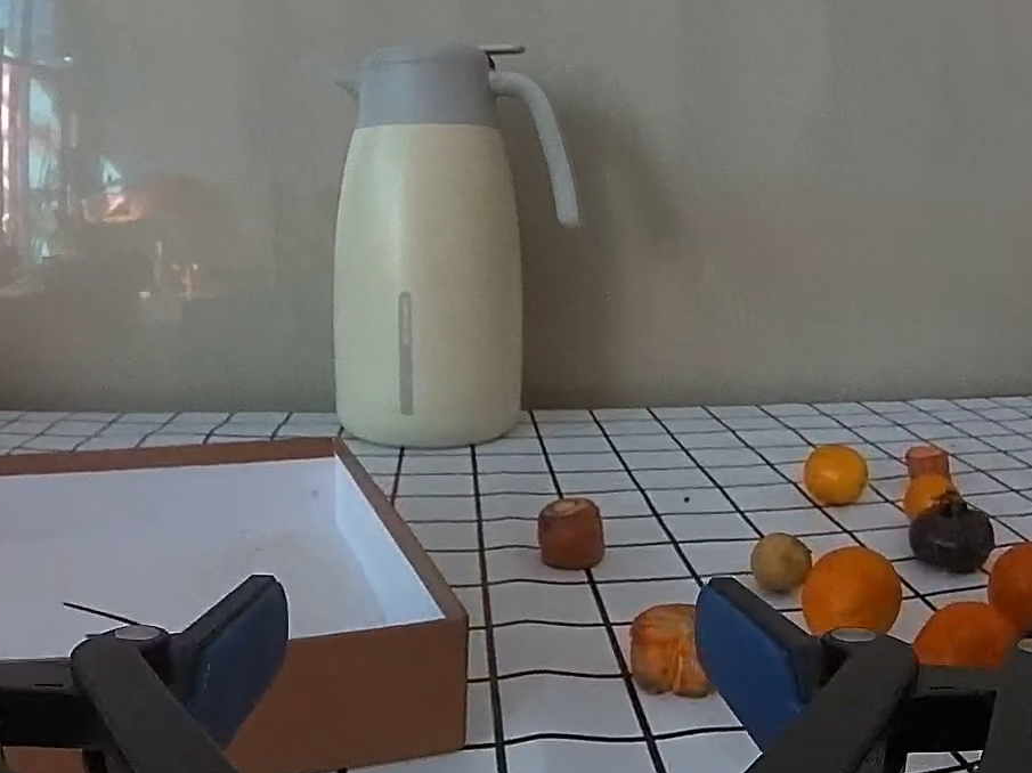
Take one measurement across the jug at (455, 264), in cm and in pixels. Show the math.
Actual span ≈ 26.8 cm
Opposite edges: (446, 445), (466, 46)
Span in the image = √((466 - 446)² + (445 - 46)²) = 400 px
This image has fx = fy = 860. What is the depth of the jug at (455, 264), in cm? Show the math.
Distance from the camera = focal length · actual span / span in the image = 860 · 26.8 / 400 = 57.6 cm
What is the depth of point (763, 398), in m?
0.717
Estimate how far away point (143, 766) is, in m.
0.069
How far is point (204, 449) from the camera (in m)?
0.408
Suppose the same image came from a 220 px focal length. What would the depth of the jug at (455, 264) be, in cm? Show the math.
Distance from the camera = focal length · actual span / span in the image = 220 · 26.8 / 400 = 14.7 cm
